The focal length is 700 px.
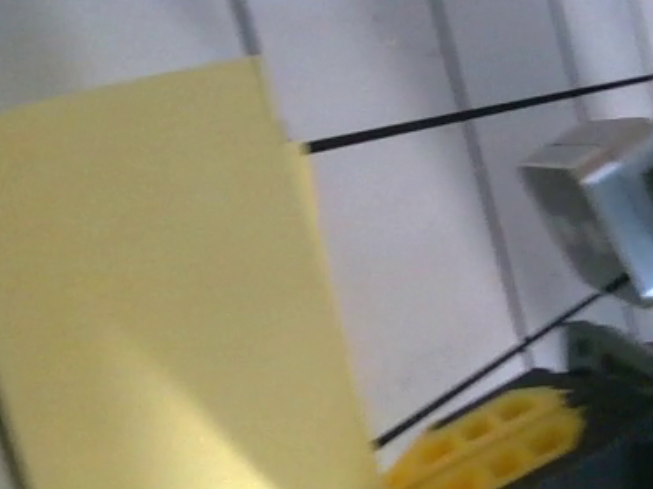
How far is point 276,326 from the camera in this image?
16.4cm

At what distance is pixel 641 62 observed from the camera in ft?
1.35

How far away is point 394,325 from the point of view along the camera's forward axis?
0.24 m

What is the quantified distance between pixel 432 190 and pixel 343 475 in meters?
0.13

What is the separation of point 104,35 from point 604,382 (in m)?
0.16

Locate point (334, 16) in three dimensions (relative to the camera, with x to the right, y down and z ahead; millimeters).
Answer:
(3, -78, 243)

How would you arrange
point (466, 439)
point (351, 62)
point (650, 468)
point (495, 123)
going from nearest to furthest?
point (650, 468) → point (466, 439) → point (351, 62) → point (495, 123)

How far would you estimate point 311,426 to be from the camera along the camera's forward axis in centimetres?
16.7

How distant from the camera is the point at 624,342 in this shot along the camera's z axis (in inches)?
7.72

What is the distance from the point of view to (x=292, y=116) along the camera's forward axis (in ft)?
0.73

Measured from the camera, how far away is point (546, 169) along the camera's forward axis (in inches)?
6.90

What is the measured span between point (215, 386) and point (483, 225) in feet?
0.53

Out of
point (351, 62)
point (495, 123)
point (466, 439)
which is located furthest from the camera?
point (495, 123)

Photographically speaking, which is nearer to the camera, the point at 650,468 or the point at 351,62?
the point at 650,468

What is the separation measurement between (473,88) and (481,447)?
169 millimetres

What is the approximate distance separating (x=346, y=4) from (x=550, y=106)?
0.13m

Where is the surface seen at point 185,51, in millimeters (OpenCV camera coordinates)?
(-40, -54, 201)

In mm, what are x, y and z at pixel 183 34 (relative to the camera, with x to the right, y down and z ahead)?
(-40, -59, 202)

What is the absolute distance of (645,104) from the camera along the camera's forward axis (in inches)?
16.03

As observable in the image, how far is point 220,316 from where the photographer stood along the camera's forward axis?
159 millimetres

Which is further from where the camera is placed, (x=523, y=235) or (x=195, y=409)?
(x=523, y=235)

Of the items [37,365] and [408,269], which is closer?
[37,365]

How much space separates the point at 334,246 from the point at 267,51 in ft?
0.21
